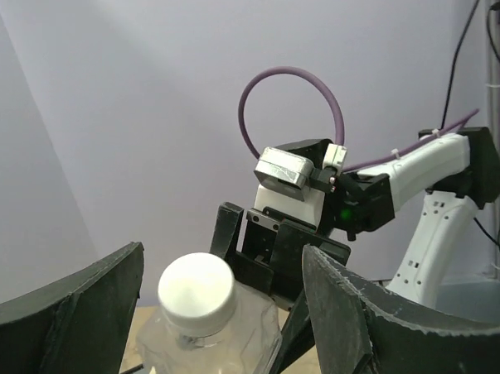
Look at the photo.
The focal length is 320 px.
Measured against the white cap at x=196, y=283 and the small bottle at x=210, y=343, the gripper tips sit closer to the white cap.
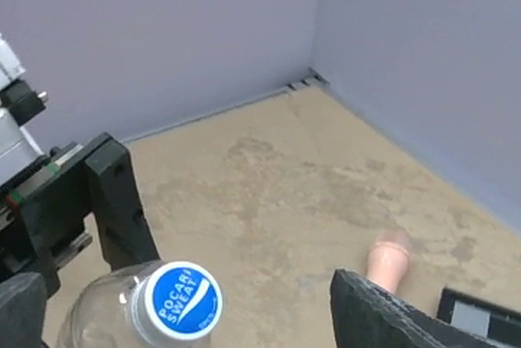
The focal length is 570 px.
Measured against the white cap at x=176, y=306 and the small bottle at x=136, y=335, the gripper tips sit closer to the white cap.
